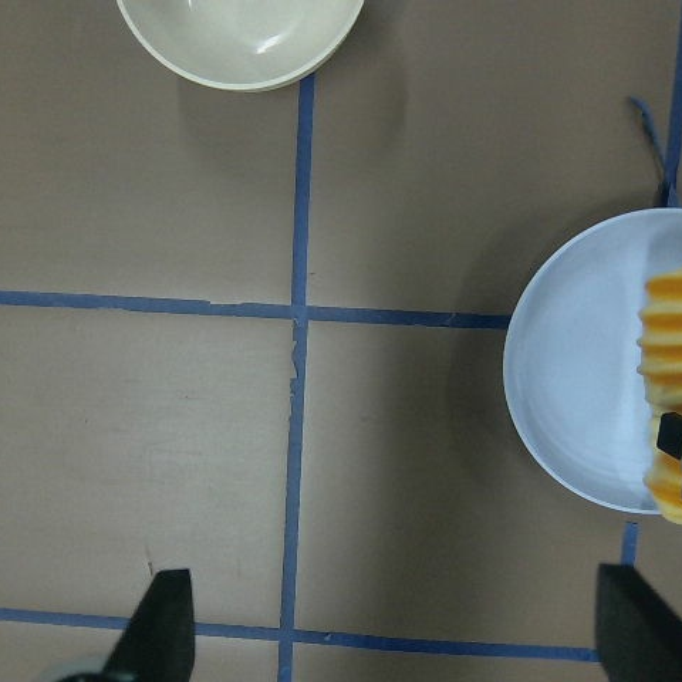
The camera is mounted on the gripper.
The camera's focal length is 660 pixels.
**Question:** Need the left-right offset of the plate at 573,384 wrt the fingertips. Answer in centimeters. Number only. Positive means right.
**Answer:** 14.6

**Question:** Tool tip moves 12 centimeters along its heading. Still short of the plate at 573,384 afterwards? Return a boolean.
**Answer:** true

